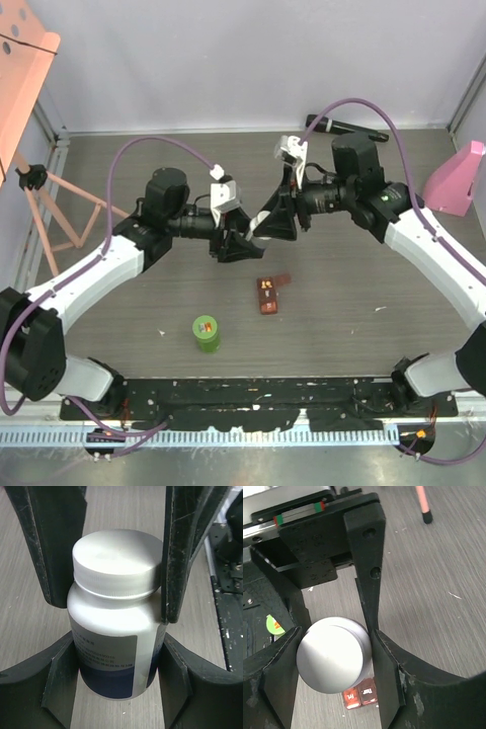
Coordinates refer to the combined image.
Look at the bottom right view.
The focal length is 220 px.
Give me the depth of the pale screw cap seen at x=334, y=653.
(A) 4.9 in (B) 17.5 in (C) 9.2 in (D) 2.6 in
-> A
